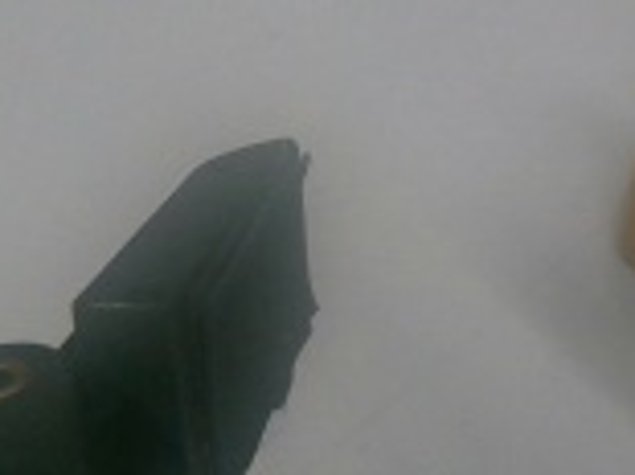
What distance separates pixel column 30, row 399 from the camera, in cm? No need to be exact. Return JSON.
Answer: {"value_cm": 7}
Work out which of pixel column 608, row 444 and pixel column 374, row 100 is closer to the camera. Return JSON.
Answer: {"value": "pixel column 608, row 444"}
Find the depth of pixel column 620, row 382. [cm] No need to be exact. Return JSON.
Answer: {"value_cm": 21}
Which one is deeper in the image, pixel column 591, row 108 or pixel column 120, row 309? Return JSON.
Answer: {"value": "pixel column 591, row 108"}
Pixel column 112, row 14 — depth, in cm? No need to be exact. Return JSON.
Answer: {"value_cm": 29}
How far off is pixel column 120, row 309 from pixel column 620, row 382, in cm? No need to be exact. Return JSON.
Answer: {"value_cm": 17}
